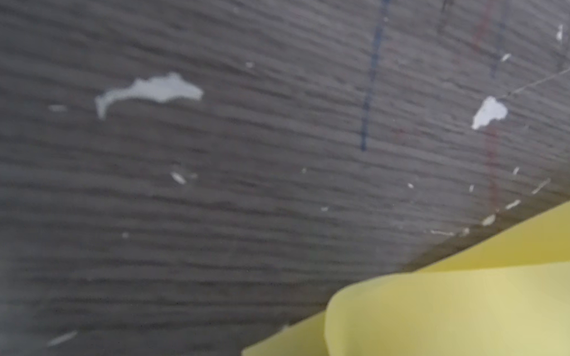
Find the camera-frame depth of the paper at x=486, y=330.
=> Roughly 10.5 centimeters from the viewpoint.
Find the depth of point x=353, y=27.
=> Roughly 7.2 centimeters from the viewpoint.
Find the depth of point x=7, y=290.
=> Roughly 6.7 centimeters from the viewpoint.
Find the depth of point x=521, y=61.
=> Roughly 8.5 centimeters from the viewpoint.
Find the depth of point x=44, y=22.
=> Roughly 5.9 centimeters from the viewpoint.
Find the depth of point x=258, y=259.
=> Roughly 7.9 centimeters from the viewpoint.
